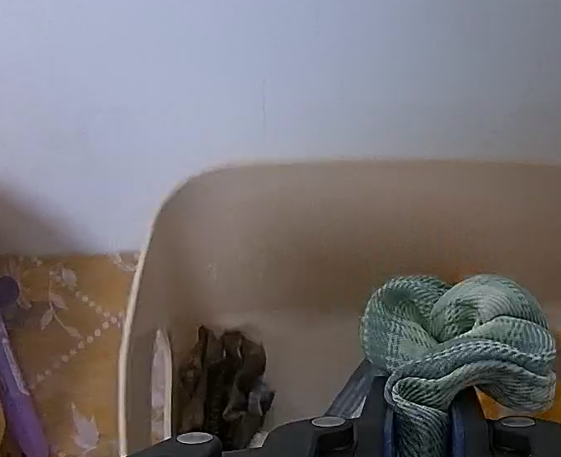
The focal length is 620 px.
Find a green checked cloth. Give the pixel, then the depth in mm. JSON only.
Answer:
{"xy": [466, 350], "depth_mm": 119}

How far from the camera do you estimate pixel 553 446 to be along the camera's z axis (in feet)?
0.282

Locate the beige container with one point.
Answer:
[227,235]

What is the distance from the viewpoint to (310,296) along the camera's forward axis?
336 mm

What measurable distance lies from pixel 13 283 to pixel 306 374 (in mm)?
199

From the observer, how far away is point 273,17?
291mm

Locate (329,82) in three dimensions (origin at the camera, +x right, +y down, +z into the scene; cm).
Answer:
(2.4, -7.5, 31.3)

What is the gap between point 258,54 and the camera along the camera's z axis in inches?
12.06

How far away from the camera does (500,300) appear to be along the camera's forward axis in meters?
0.126

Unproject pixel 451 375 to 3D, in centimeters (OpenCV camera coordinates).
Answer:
(3.4, 3.0, 11.8)

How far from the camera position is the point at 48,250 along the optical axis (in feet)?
1.308

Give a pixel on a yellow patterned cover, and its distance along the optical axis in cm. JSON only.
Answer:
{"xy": [87, 334], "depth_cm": 34.1}

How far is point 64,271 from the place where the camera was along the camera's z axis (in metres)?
0.372

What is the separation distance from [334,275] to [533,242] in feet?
0.361

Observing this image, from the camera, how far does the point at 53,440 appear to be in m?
0.297

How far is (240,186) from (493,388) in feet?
0.608

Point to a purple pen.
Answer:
(1,359)
